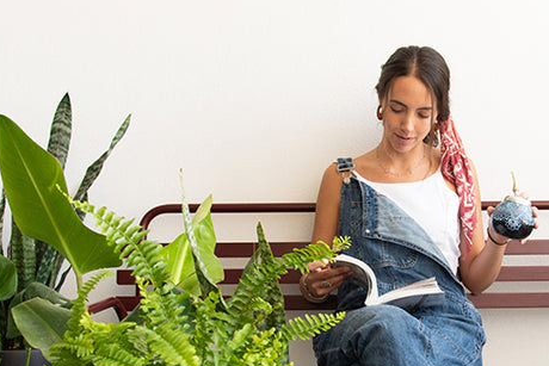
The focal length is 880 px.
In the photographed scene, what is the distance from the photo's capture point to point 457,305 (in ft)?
7.96

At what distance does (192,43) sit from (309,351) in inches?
39.7

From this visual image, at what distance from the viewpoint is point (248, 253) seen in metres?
2.72

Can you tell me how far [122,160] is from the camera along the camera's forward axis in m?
2.83

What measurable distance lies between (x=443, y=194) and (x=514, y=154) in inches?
12.6

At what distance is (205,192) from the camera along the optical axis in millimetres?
2805

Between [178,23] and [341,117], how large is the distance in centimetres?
57

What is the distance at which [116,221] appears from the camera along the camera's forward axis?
1.02 metres

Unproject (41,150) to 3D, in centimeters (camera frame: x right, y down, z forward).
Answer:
(-47, -6, 191)

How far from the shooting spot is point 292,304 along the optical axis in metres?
2.65

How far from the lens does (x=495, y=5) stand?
2700mm

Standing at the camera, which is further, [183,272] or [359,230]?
[359,230]

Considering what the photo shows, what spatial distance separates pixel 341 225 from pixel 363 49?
56cm

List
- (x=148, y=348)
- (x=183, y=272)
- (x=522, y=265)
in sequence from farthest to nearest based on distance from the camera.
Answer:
(x=522, y=265), (x=183, y=272), (x=148, y=348)

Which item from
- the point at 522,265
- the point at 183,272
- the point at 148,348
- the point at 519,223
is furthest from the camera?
the point at 522,265

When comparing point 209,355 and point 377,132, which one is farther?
point 377,132

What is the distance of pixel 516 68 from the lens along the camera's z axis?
2.69 metres

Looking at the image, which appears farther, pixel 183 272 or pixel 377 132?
pixel 377 132

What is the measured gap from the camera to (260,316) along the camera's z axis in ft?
3.70

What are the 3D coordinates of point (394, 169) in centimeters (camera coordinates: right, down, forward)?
(35, -4, 258)

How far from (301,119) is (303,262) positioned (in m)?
1.67

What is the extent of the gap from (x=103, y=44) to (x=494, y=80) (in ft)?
3.92

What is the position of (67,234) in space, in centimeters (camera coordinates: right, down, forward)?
(-43, 11, 193)
